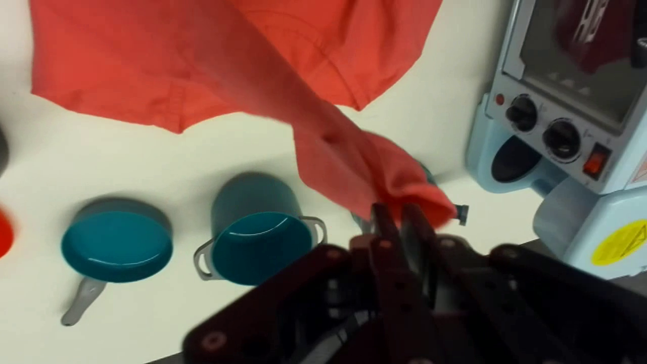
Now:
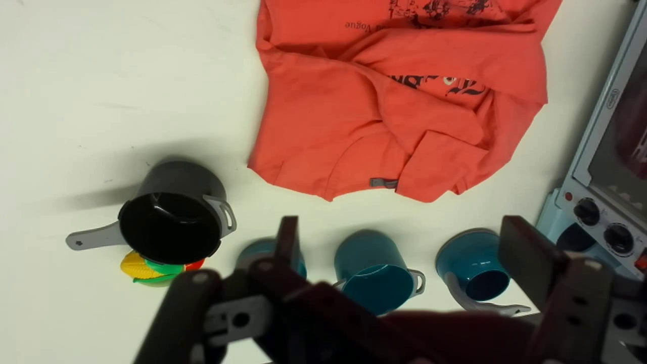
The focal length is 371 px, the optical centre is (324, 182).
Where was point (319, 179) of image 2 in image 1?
[154, 100]
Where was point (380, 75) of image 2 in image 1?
out of view
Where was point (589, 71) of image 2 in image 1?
out of view
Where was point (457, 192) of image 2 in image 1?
[357, 107]
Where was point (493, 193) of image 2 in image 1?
[409, 108]
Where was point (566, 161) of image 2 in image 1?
[496, 57]
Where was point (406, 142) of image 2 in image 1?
[270, 31]
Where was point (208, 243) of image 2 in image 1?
out of view
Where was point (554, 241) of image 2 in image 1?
[489, 164]
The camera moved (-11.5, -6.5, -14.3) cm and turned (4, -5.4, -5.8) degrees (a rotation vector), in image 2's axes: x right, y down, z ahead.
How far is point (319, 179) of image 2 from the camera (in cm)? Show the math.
Same point in image 1: (154, 100)
Lens distortion: small
Corrected for the turn = (154, 100) rotated by (-4, 5.4, 5.8) degrees = (204, 115)
Parallax in x = 204 − 319 = -115 px
Pixels from centre = 204 − 324 = -120 px
Depth = (focal length × move right − pixels from centre × move ahead) ÷ parallax = (371 × (-11.5) − (-120) × (-14.3)) ÷ (-115) = (-4266.5 − 1716) ÷ (-115) = -5982.5 ÷ (-115) = 52.0 cm
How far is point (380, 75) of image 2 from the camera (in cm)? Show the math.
Same point in image 1: out of view, so can't triangulate
Estimated depth ≈ 44.3 cm
